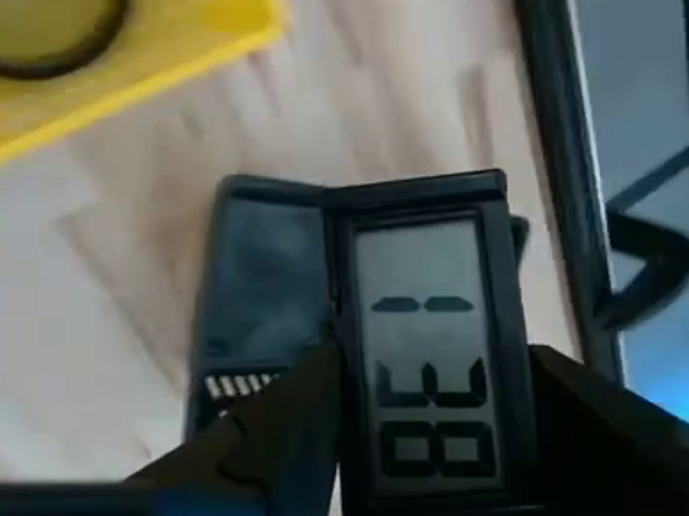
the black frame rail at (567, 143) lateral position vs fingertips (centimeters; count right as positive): 10.1
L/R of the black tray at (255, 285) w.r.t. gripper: left
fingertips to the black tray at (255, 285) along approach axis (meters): 0.117
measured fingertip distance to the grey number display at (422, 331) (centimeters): 1.4
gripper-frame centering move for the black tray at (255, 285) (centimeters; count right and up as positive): (-6.0, -3.1)
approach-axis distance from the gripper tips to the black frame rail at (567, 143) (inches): 10.1
